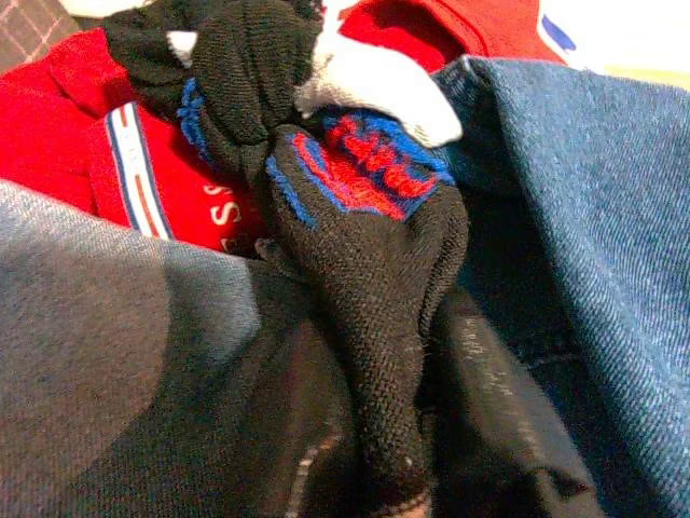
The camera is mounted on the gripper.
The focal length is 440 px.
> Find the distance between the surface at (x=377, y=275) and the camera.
70 mm.
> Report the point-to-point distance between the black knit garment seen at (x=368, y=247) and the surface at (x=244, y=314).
48 mm.
